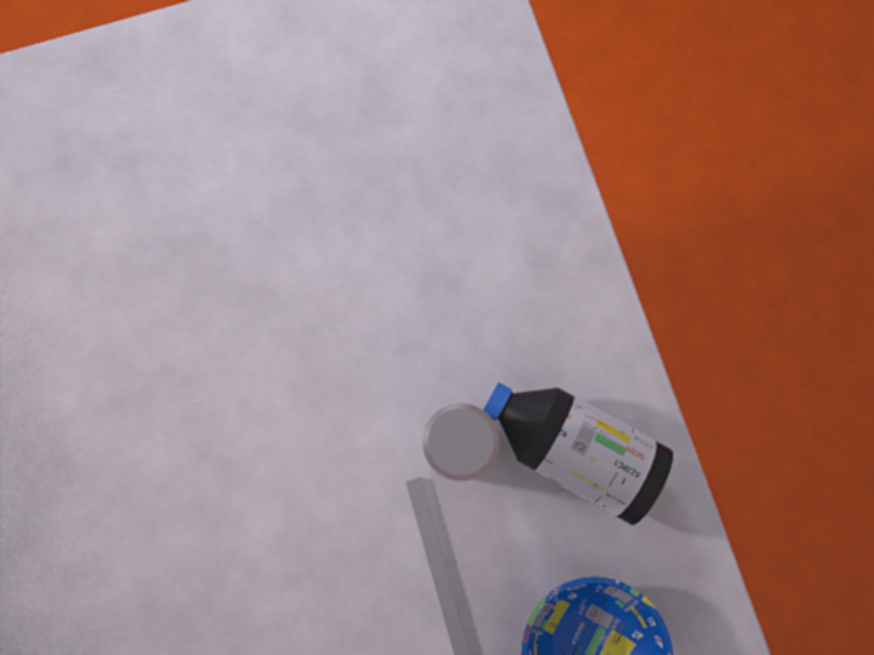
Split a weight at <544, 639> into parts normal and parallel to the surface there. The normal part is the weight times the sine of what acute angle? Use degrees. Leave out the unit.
47
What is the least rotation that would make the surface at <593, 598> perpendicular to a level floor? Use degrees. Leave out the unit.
47
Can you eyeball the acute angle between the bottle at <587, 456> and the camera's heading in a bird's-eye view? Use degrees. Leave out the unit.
58
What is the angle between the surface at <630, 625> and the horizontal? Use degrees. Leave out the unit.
41
